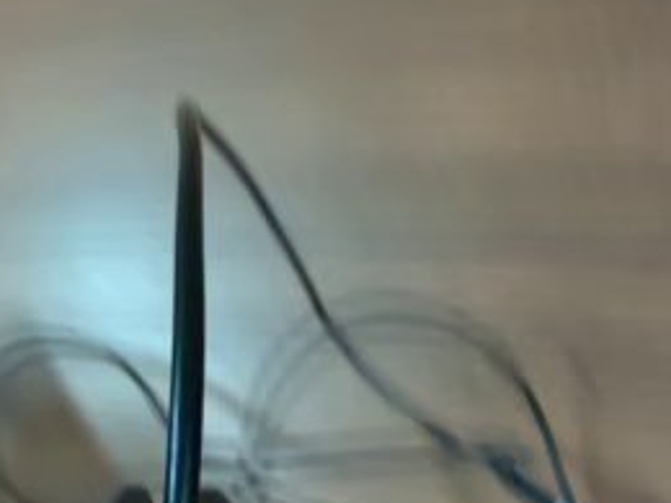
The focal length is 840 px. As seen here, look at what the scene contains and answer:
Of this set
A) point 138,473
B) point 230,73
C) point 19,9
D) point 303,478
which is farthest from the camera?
point 19,9

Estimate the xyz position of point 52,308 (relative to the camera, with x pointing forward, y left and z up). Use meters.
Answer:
(0.467, 0.164, -0.033)

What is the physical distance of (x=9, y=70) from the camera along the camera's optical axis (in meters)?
0.526

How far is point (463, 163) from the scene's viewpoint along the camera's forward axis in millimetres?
415

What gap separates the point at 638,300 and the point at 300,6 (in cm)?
23.0

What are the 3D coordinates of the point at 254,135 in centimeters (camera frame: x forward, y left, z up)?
(45.4, 4.5, 6.3)

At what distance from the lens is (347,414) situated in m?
0.401

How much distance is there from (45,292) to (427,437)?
0.232m

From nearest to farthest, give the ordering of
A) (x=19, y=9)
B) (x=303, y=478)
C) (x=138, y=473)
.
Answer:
1. (x=303, y=478)
2. (x=138, y=473)
3. (x=19, y=9)

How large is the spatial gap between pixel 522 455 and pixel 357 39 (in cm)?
22.1

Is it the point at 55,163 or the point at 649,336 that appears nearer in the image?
the point at 649,336

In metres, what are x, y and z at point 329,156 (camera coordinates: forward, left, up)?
(0.438, 0.005, 0.050)

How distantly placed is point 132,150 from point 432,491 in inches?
9.71

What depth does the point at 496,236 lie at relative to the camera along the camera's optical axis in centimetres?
40.2

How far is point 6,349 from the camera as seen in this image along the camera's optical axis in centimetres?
47.0

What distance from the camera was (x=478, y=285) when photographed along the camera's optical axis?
0.399 metres

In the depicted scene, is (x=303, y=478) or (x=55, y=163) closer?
(x=303, y=478)

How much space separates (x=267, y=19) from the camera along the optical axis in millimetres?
471

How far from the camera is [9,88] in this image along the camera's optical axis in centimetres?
52.2

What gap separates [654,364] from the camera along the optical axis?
1.212ft

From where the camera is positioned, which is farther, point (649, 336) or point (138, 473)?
point (138, 473)

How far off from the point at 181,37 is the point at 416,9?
0.454ft

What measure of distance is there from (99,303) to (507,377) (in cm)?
21.9
